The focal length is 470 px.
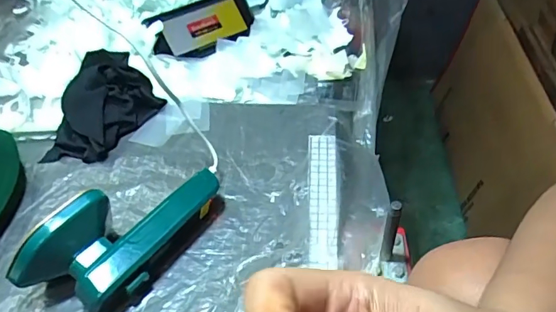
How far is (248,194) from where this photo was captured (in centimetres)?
50.9

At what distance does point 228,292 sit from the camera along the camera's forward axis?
419 mm

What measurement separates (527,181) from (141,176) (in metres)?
1.392

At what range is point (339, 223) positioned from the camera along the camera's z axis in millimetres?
477

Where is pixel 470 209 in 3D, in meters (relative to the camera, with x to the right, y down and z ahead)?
(0.599, 0.166, 1.416)

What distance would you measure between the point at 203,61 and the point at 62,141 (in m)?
0.212

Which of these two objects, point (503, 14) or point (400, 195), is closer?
point (503, 14)

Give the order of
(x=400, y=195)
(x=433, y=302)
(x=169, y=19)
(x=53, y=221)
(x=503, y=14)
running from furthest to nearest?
(x=400, y=195), (x=503, y=14), (x=169, y=19), (x=53, y=221), (x=433, y=302)

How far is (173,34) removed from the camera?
2.252 ft

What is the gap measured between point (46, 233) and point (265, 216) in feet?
0.647

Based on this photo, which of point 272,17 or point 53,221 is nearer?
point 53,221

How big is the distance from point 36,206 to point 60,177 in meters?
0.043

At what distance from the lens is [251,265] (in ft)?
1.427

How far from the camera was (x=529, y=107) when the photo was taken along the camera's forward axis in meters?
1.472

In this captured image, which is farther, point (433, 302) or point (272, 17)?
point (272, 17)

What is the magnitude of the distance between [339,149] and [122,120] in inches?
10.24

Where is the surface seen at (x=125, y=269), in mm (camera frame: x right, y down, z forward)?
(-129, 97, 404)

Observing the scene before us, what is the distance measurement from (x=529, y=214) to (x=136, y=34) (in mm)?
552

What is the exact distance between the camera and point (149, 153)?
1.827 feet

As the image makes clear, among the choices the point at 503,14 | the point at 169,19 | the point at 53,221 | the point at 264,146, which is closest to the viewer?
the point at 53,221

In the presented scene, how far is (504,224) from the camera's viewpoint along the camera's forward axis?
139.3cm

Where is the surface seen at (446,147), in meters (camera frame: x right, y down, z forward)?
(0.629, -0.031, 1.713)

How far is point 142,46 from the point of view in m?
0.670
